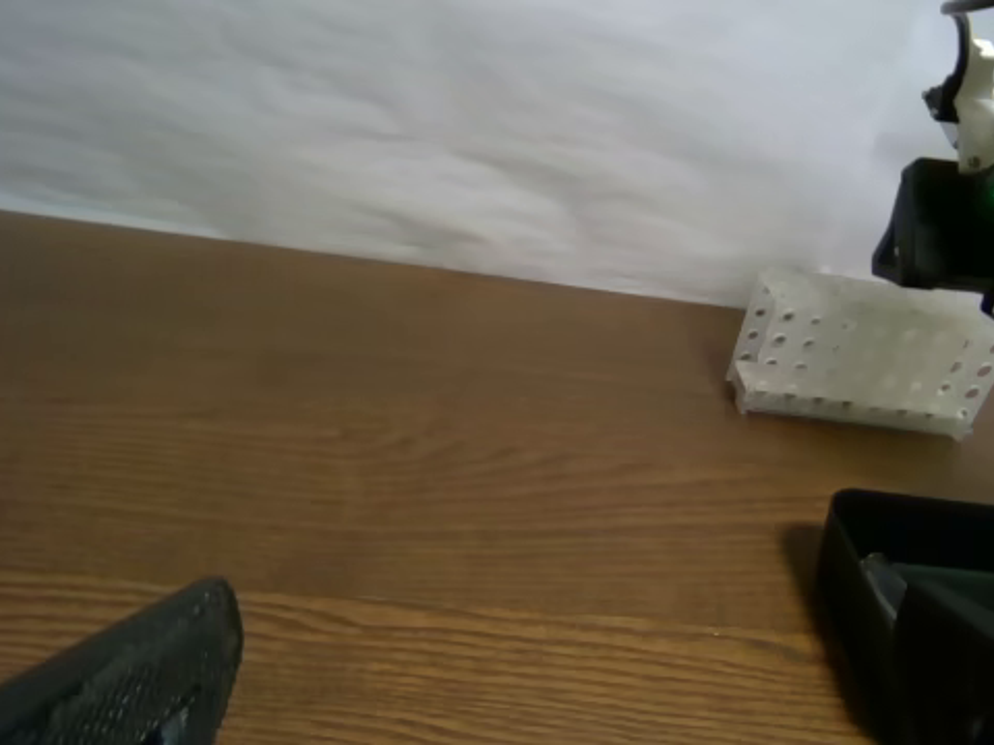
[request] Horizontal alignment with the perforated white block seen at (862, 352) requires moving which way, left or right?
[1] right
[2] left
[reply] 1
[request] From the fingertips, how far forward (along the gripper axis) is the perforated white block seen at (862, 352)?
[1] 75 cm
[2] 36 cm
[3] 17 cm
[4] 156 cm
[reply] 2
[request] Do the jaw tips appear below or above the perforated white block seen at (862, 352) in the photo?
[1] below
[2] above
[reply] 1
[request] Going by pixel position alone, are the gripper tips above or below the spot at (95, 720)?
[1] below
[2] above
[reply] 2
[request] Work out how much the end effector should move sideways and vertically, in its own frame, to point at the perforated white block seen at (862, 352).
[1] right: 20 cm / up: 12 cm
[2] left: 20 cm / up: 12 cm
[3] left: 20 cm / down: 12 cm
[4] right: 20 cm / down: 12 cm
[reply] 4
